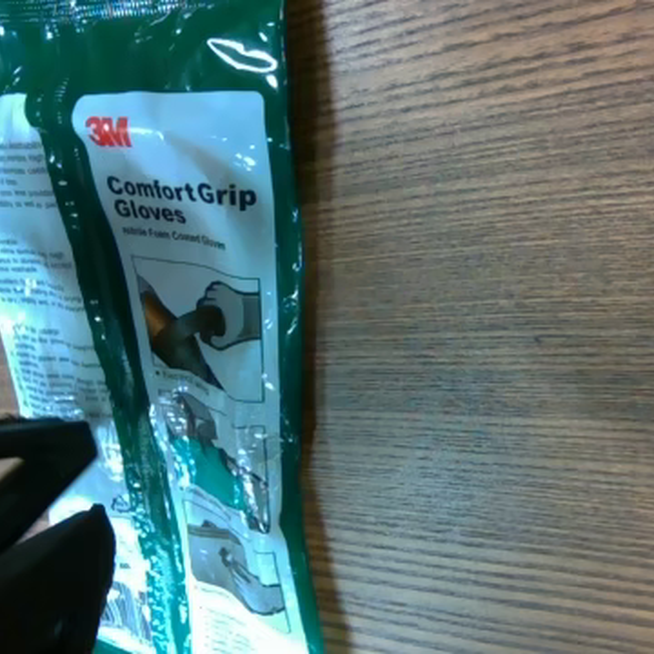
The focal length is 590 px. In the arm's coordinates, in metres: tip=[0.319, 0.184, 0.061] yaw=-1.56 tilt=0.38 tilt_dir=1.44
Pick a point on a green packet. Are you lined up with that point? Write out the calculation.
Green packet: at (115, 99)
Spot straight below the gripper: (499, 363)
Error right in the picture: about -0.107 m
Error up in the picture: about 0.066 m
Picture right, in the arm's axes = (cos(yaw), sin(yaw)) = (cos(-1.56), sin(-1.56)) = (0.011, -1.000)
Picture up, in the arm's axes = (-sin(yaw), cos(yaw)) = (1.000, 0.011)
Move = error right * picture right + error up * picture up = -0.107 * (0.011, -1.000) + 0.066 * (1.000, 0.011) = (0.065, 0.108) m
New position = tip + move = (0.319, 0.184) + (0.065, 0.108) = (0.384, 0.292) m
Length of the move = sqrt(0.065^2 + 0.108^2) = 0.126 m
Lined up (within 0.02 m)? 0.126 >= 0.02, so no
